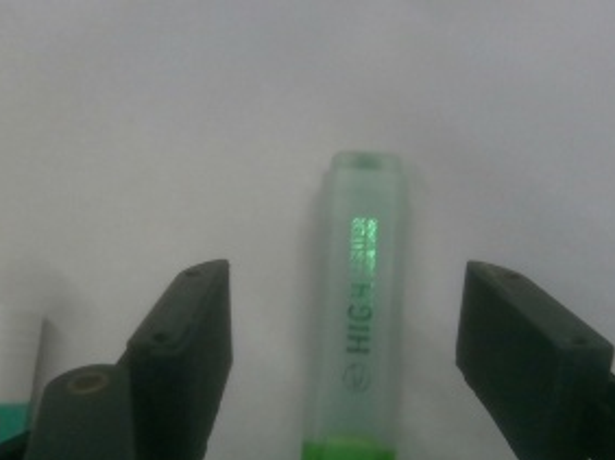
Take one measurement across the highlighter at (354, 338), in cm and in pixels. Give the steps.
Real span: about 2.1 cm
Edge pixels: (318, 336), (397, 341)
Span in the image = sqrt((397 - 318)^2 + (341 - 336)^2) = 79 px
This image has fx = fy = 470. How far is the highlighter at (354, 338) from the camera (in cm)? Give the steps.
Distance = focal length * real span / span in the image = 470 * 2.1 / 79 = 12.5 cm
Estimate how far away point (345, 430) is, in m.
0.118
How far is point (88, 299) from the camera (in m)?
0.146
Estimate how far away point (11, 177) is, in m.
0.157
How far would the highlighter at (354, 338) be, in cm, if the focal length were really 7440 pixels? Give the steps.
Distance = focal length * real span / span in the image = 7440 * 2.1 / 79 = 197.8 cm
